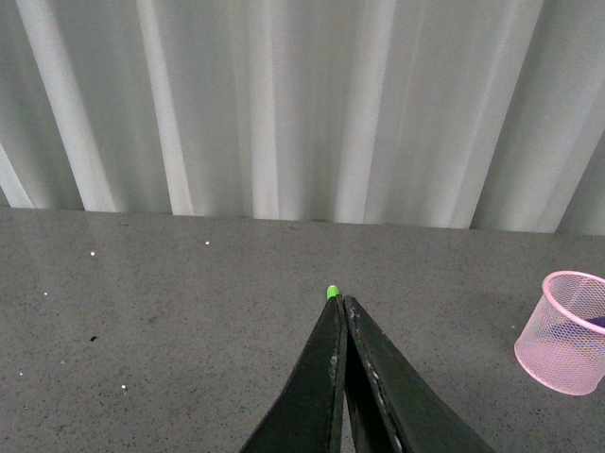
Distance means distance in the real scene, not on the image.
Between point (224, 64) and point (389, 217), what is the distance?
0.39 m

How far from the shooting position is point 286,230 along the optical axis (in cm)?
64.6

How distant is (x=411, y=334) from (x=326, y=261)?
0.17 m

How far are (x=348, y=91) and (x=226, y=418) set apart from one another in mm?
460

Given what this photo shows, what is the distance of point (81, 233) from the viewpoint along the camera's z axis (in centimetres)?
61.0

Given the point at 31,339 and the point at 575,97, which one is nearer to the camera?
the point at 31,339

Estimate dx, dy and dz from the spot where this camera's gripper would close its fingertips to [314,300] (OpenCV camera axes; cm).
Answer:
(0.7, 6.9, 39.3)

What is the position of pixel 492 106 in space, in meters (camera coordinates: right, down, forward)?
(0.280, -0.185, 0.549)

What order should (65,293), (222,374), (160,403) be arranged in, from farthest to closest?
(65,293)
(222,374)
(160,403)

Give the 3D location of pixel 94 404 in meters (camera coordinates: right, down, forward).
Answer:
(-0.197, 0.163, 0.353)

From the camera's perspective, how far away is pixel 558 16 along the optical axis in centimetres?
51.3

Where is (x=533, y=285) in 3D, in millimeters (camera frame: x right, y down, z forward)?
(335, 78, 541)

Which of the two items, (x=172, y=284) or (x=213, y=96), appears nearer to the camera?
(x=172, y=284)

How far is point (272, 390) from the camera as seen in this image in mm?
376

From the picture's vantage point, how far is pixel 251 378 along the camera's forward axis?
0.39 m

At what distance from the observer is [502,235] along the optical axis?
660 mm

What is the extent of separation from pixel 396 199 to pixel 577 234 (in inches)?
13.12

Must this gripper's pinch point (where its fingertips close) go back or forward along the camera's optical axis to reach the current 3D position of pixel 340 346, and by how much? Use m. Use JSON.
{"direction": "back", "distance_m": 0.024}

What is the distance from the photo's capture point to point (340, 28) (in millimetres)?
527

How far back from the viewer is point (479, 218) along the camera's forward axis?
27.70 inches

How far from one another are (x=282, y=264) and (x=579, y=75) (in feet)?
1.63

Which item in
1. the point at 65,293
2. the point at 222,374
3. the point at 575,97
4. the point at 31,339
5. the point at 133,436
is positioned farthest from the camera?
the point at 575,97

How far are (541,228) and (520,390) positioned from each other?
0.39 metres

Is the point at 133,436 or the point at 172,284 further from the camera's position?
the point at 172,284

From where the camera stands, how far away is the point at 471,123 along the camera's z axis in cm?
56.5

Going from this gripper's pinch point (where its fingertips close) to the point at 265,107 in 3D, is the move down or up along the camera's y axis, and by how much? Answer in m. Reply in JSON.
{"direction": "up", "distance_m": 0.206}

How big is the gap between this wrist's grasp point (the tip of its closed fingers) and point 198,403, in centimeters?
31.4
